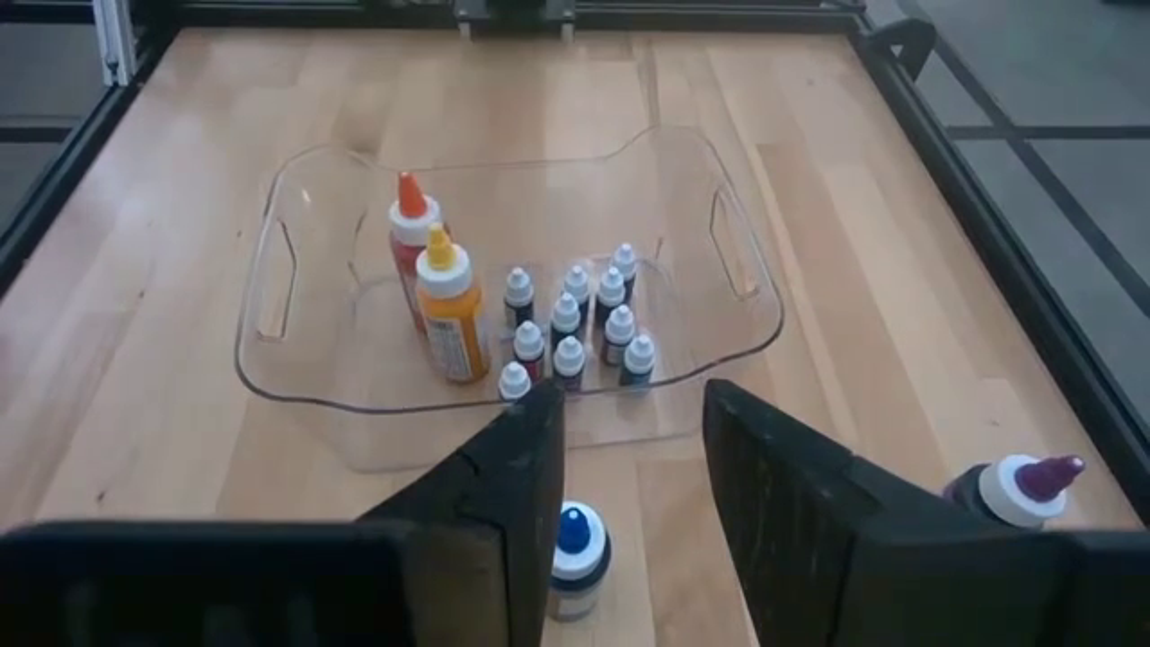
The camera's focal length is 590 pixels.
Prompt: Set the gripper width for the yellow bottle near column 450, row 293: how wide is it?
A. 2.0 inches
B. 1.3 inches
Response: B.

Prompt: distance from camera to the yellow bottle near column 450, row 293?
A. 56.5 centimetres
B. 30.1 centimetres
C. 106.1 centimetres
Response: B.

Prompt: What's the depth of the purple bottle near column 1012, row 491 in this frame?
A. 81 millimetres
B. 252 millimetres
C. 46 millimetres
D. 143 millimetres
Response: B.

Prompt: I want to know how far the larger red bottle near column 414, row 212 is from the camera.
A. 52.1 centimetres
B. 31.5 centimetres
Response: B.

